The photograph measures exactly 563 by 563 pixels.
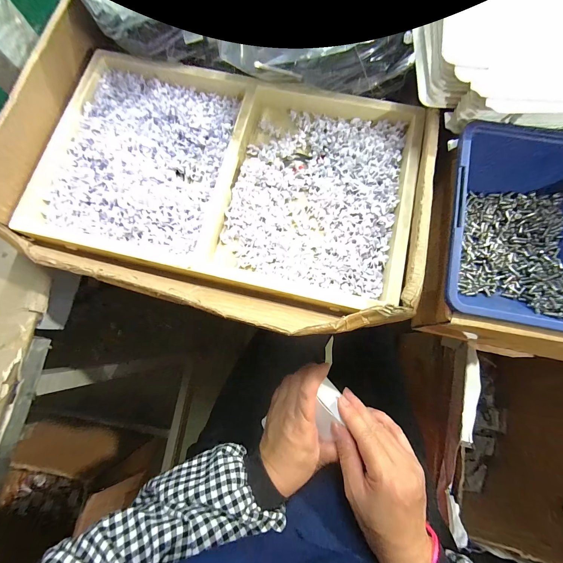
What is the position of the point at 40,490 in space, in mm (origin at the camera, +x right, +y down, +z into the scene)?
(-707, 613, 755)

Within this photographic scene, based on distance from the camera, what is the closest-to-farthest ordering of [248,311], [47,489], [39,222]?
[248,311] → [39,222] → [47,489]

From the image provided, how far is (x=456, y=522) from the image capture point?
0.492 meters

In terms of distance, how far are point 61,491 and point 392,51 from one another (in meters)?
1.244

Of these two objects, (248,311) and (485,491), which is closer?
(248,311)

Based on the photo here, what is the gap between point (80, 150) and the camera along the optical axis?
0.238 metres

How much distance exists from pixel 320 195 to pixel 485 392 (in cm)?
92.4

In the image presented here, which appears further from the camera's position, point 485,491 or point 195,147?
point 485,491

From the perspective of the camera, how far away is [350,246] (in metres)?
0.218

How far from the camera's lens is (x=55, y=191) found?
22.7 centimetres

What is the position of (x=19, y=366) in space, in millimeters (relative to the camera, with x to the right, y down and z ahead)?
(-228, 74, 224)

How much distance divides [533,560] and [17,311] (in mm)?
918

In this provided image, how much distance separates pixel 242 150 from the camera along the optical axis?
0.795 ft

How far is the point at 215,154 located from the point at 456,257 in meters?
0.215

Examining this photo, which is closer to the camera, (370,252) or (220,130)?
(370,252)

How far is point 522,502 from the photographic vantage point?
2.139ft

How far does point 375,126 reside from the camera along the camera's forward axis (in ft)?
0.823

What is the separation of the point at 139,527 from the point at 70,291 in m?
0.241

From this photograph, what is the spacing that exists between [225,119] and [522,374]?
97.4cm

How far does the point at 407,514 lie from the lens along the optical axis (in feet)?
0.696

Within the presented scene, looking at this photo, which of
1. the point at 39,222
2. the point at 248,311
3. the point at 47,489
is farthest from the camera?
the point at 47,489

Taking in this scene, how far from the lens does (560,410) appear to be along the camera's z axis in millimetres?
616

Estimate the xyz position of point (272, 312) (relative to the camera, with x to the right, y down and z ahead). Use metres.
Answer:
(-0.007, 0.024, 0.205)
